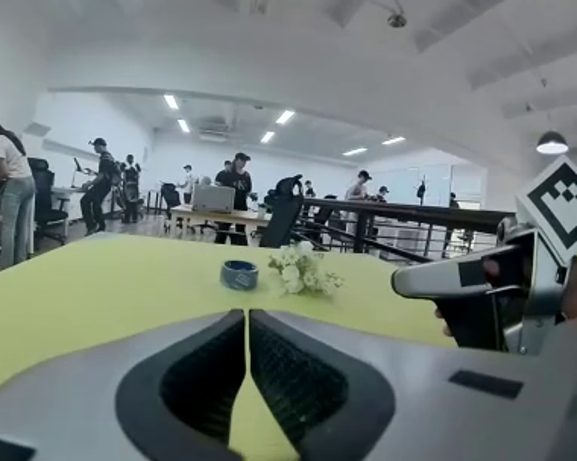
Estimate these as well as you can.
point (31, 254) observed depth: 1.60 metres
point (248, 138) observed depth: 5.20 metres
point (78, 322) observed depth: 0.24 metres
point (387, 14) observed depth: 2.26 metres
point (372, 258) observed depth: 1.03 metres
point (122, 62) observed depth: 1.86 metres
